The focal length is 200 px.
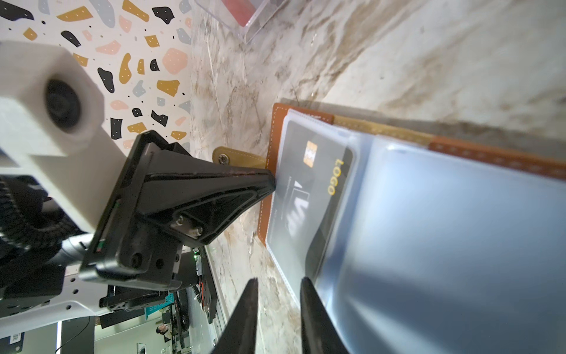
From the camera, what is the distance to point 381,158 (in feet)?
0.232

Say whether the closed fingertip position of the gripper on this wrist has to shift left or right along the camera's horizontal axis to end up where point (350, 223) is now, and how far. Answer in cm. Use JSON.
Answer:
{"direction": "right", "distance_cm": 3.1}

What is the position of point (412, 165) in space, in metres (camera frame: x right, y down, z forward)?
(0.042, -0.003, 0.062)

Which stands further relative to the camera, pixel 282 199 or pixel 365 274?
pixel 282 199

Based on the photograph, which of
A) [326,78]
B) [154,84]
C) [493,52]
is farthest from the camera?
[154,84]

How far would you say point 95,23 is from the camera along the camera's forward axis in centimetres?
43.0

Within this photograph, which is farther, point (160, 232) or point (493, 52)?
point (160, 232)

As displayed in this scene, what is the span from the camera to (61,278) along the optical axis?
0.581 ft

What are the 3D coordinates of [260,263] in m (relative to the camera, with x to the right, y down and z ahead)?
(-0.016, 0.075, 0.179)

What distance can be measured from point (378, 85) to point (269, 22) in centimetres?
11.3

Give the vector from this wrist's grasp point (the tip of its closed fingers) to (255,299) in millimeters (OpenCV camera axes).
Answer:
(-8, -3, -14)

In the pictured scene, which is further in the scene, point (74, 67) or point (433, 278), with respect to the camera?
point (74, 67)

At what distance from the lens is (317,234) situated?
9.6 cm

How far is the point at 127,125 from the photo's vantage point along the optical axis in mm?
523

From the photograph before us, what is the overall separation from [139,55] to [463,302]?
65.3 cm

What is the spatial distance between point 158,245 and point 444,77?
168mm

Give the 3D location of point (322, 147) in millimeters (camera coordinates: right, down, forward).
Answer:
(21, -12, 93)

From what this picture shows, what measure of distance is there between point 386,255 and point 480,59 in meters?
0.060

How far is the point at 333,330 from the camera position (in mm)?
63

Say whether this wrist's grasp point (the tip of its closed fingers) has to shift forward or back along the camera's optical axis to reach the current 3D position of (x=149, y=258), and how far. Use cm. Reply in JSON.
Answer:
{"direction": "forward", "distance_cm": 2.2}

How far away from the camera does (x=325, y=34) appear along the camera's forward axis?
101mm

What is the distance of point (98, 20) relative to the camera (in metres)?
0.430

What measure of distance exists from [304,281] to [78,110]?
0.126 meters

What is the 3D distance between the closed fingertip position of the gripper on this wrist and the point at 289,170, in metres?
0.058

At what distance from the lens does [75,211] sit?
0.099 m

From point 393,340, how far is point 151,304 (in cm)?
39.4

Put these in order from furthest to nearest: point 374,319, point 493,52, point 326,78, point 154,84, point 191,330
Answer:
point 191,330 → point 154,84 → point 326,78 → point 374,319 → point 493,52
